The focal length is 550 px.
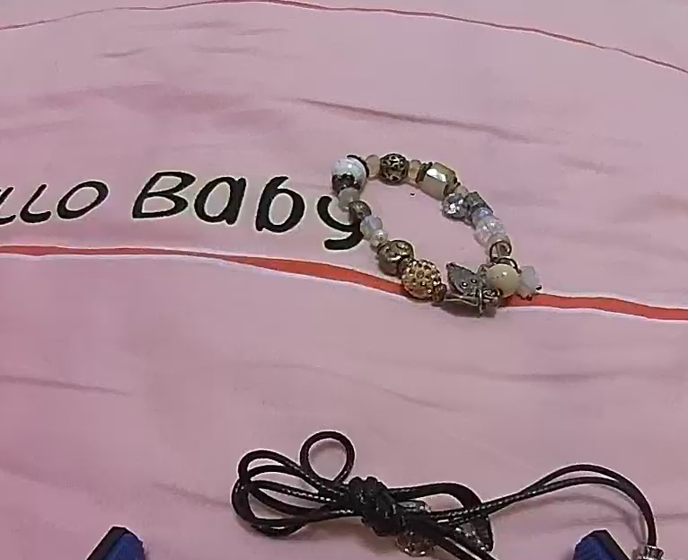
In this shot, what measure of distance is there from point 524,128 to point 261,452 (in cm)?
17.7

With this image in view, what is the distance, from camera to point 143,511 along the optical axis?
0.368 ft

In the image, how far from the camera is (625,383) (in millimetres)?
137

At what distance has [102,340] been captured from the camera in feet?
0.478

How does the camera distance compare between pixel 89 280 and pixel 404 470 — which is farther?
pixel 89 280

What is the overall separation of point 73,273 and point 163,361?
0.172 feet

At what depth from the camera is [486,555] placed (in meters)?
0.102

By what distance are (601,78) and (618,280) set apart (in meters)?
0.169

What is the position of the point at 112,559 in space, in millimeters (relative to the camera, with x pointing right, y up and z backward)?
(-46, -52, -90)

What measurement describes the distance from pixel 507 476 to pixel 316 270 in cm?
8.0

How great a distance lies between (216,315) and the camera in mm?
151

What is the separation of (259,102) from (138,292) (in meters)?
0.112

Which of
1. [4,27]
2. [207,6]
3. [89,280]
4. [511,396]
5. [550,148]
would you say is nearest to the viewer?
[511,396]

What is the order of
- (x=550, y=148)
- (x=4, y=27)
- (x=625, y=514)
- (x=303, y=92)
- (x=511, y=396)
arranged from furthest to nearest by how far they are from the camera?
(x=4, y=27) > (x=303, y=92) > (x=550, y=148) > (x=511, y=396) > (x=625, y=514)

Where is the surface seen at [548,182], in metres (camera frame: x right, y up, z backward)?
(0.077, 0.039, -0.199)

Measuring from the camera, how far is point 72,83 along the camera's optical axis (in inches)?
10.22

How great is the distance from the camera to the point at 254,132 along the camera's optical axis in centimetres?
21.3

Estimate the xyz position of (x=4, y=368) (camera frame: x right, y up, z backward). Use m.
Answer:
(-0.101, -0.022, -0.140)

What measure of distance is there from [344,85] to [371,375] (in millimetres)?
154

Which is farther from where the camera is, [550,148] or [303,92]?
[303,92]

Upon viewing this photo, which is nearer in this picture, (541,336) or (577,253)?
(541,336)

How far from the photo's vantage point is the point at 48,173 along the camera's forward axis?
0.204 metres

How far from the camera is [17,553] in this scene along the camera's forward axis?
0.103m
